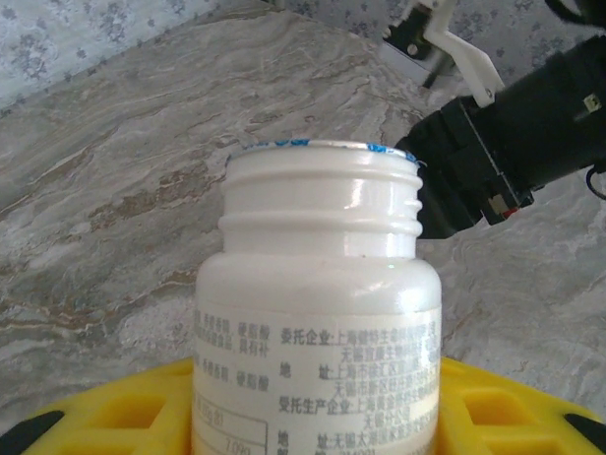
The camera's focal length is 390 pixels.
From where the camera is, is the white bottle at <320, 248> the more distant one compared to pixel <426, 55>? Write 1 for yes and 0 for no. 0
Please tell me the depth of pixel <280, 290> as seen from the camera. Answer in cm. About 5.5 centimeters from the camera.
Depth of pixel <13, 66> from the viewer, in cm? It's 42.6 centimeters away.
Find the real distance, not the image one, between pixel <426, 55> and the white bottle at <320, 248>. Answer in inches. Close to 7.5 inches.
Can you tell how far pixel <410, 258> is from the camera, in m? 0.065 meters or so.
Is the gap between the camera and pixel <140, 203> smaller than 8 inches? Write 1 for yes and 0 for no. 0
